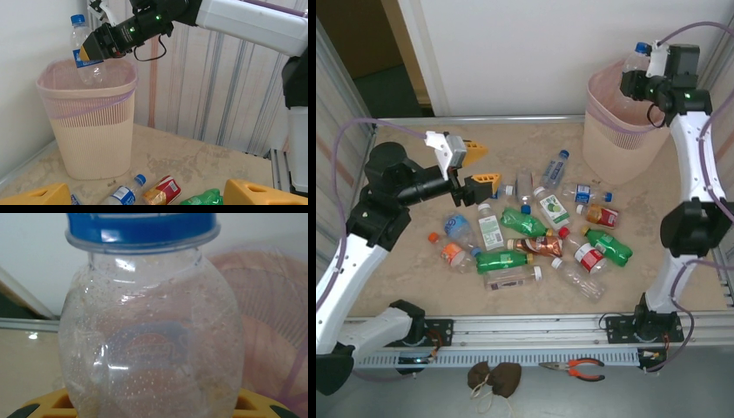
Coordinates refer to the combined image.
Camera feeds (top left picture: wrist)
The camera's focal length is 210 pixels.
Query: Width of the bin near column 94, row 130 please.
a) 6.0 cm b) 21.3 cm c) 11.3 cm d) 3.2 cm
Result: b
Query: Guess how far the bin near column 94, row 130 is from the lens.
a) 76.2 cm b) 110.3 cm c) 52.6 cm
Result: c
